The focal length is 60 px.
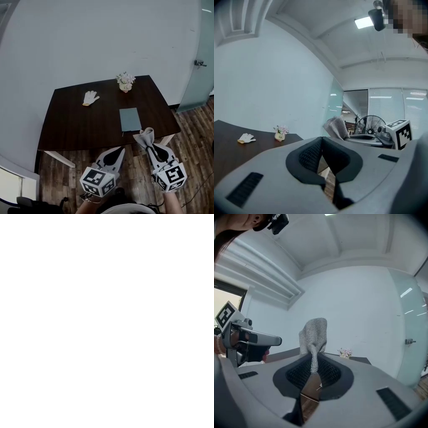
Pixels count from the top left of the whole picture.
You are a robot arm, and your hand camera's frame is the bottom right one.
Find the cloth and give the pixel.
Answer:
(314, 336)

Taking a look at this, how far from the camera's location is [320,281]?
1405mm

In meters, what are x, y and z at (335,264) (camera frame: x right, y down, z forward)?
(0.463, -1.667, 1.498)

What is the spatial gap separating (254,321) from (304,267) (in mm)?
2496

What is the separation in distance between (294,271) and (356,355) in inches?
112.69

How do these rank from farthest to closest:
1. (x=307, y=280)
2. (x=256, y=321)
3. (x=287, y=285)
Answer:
(x=307, y=280)
(x=287, y=285)
(x=256, y=321)

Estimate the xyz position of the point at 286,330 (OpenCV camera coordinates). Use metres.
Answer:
(-0.904, 0.258, 1.492)

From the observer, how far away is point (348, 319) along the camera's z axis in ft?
3.434

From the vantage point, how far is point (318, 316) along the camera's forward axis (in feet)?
4.116

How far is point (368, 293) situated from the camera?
99.4 cm

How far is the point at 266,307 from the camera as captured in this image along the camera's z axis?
3.475 ft

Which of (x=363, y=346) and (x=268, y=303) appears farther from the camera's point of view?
(x=268, y=303)

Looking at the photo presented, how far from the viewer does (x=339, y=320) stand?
1101mm

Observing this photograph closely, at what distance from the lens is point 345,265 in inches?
50.49

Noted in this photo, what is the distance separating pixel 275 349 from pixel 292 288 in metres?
1.466

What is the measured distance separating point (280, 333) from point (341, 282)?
180.5cm

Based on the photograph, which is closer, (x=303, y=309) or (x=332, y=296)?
(x=332, y=296)

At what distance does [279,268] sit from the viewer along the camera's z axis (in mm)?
778
